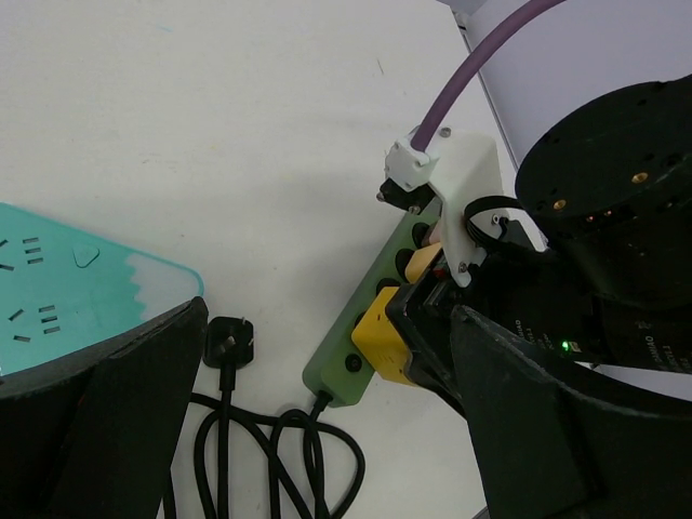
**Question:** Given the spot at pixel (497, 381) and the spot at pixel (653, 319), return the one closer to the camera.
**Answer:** spot at pixel (497, 381)

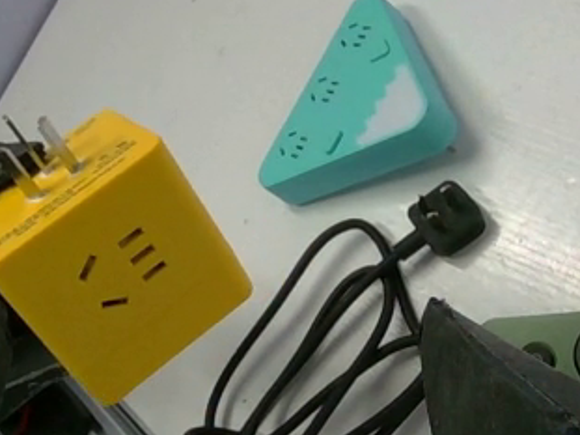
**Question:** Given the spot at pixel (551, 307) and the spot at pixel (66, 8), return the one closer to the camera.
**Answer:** spot at pixel (551, 307)

